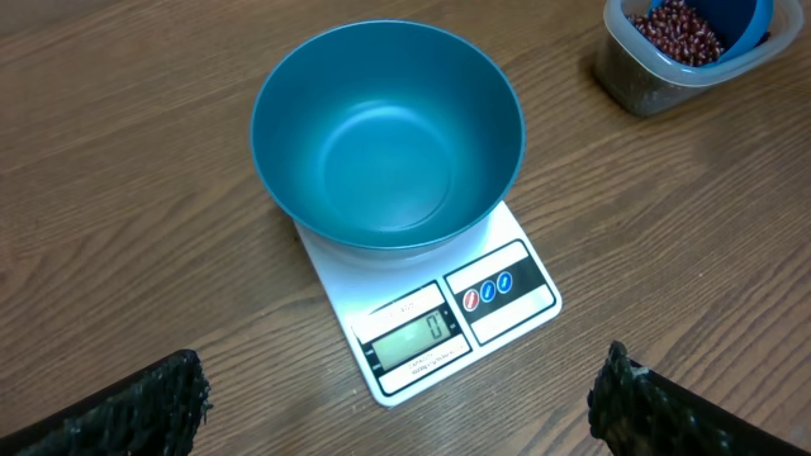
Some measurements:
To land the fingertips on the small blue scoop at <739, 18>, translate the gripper twenty-eight centimetres to the right, eight centimetres up and thirty-one centimetres forward.
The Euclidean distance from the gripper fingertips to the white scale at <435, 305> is twenty centimetres.
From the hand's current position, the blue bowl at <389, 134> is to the left.
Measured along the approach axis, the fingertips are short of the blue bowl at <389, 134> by twenty-five centimetres.
